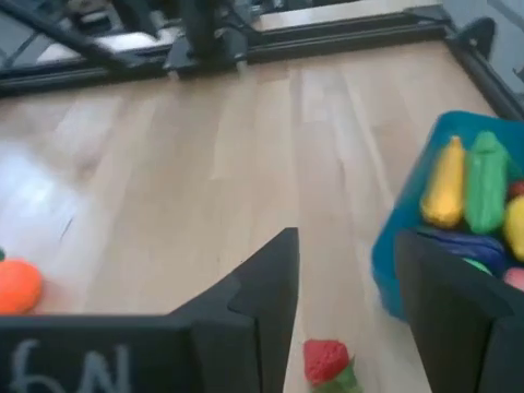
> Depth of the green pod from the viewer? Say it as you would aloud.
thirty centimetres
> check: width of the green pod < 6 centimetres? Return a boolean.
true
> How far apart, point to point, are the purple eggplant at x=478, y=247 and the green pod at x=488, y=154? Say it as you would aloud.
eight centimetres
